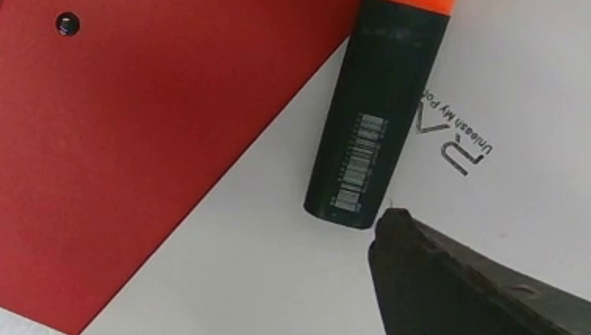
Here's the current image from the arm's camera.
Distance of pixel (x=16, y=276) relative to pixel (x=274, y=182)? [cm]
10

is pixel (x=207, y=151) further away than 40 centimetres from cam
no

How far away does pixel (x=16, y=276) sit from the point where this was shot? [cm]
24

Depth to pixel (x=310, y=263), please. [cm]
25

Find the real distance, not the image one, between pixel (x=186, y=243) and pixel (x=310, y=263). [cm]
4

